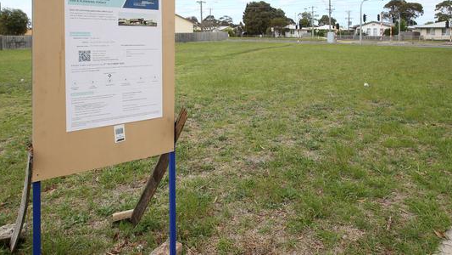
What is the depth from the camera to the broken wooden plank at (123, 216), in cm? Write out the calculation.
Edge pixels: (111, 217), (133, 213)
Physical size across the view ~ 18.7 cm
Size in the image = sqrt((133 - 111)**2 + (217 - 213)**2) = 22 px
Focal length ~ 390 px
Distance from the camera = focal length * physical size / size in the image = 390 * 18.7 / 22 = 331.5 cm
